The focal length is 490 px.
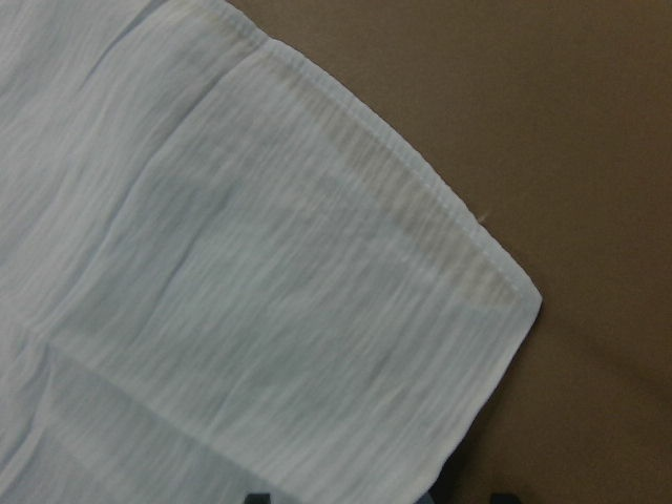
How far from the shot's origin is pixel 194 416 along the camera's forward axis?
169 mm

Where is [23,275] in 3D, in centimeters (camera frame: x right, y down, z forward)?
(-13.0, 1.0, 20.1)

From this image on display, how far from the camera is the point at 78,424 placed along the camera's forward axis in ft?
0.582

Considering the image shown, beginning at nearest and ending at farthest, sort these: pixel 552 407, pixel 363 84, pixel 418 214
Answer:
pixel 552 407
pixel 418 214
pixel 363 84

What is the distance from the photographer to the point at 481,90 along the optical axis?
0.182m

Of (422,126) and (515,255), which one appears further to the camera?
(422,126)

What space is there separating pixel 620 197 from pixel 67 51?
0.249 m

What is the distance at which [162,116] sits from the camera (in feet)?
0.685

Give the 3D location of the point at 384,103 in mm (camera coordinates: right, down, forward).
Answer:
(19, -57, 190)

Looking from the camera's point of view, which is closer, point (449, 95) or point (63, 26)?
point (449, 95)

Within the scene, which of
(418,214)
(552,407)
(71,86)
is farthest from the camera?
(71,86)

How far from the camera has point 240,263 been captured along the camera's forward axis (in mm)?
182

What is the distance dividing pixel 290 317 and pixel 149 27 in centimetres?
15.2

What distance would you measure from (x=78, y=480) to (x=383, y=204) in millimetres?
146

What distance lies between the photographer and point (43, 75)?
0.764 ft

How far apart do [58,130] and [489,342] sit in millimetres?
205

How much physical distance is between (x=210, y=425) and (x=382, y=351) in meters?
0.065

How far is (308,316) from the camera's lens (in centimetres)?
17.1

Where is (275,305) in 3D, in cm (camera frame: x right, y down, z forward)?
(-2.2, 2.0, 17.4)

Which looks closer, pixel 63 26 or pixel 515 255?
pixel 515 255

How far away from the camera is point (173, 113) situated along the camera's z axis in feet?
0.682

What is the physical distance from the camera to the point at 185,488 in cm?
16.3

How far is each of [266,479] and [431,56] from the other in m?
0.166
